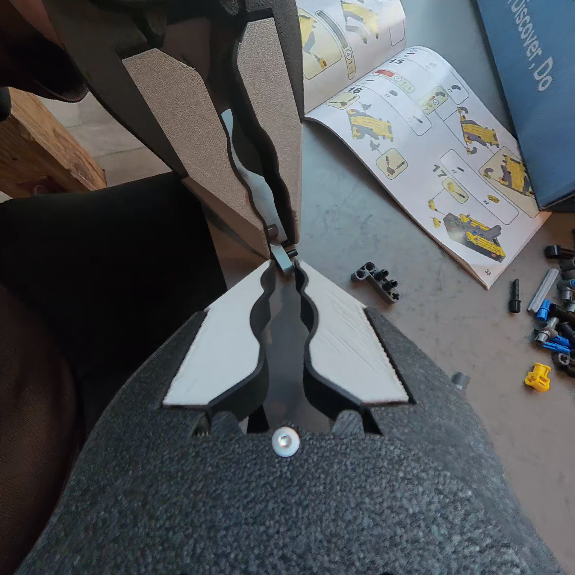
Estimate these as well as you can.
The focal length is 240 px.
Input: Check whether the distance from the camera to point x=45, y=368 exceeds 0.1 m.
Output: Yes
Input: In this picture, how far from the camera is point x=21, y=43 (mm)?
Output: Roughly 146 mm.
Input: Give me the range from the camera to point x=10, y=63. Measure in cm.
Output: 15.4 cm from the camera.
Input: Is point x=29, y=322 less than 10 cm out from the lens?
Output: No
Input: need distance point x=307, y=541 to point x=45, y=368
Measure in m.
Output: About 0.249 m.
